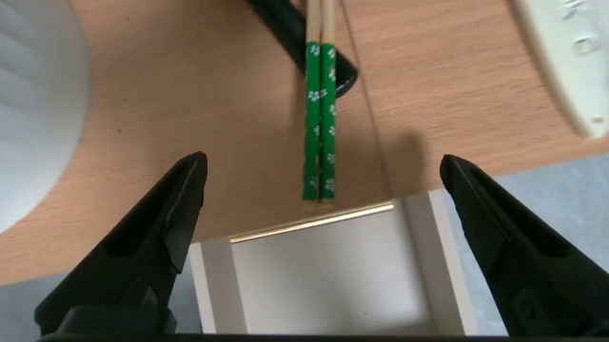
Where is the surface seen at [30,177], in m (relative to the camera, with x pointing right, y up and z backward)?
(-0.129, -0.003, -0.147)

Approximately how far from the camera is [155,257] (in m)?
0.081

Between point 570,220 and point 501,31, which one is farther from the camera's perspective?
point 570,220

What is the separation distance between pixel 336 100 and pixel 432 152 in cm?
5.1

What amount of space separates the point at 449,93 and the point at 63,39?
19.0cm

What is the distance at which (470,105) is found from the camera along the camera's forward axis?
145mm

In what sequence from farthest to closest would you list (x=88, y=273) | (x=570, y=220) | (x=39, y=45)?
1. (x=570, y=220)
2. (x=39, y=45)
3. (x=88, y=273)

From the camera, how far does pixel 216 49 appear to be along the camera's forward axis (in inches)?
6.25

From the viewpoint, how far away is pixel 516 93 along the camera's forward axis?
144 mm

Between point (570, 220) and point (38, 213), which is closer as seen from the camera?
point (38, 213)

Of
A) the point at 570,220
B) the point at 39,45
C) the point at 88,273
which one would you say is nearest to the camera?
the point at 88,273

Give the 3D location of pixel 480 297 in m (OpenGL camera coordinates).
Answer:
(0.475, -0.342, -0.829)

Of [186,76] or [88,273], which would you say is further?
[186,76]

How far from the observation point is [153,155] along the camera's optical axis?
155 millimetres

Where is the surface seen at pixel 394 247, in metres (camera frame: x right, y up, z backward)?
(0.157, -0.132, -0.533)

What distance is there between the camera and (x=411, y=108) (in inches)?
5.80

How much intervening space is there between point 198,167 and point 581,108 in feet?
0.545

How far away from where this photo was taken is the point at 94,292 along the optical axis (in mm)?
66

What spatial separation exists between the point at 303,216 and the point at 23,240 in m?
0.141

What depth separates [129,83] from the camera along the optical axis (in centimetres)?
16.0

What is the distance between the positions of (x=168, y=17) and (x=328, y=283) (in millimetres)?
485

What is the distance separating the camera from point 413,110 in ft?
0.483

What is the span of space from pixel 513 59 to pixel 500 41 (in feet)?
0.035
